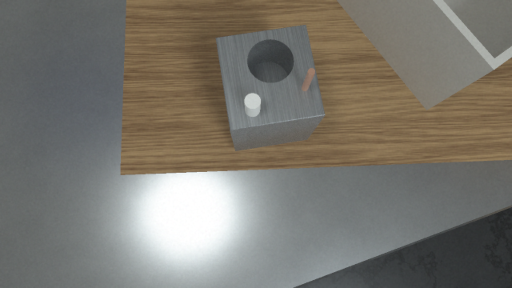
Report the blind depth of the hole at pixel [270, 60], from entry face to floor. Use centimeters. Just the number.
4
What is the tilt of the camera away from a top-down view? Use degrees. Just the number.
11
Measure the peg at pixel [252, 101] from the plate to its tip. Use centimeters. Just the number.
2
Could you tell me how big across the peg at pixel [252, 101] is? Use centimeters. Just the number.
1
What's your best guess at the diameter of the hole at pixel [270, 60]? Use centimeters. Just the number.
3
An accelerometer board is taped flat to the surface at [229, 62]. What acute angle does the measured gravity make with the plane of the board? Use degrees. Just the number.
90
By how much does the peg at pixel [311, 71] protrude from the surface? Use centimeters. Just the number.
3
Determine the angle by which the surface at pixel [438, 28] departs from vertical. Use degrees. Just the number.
0
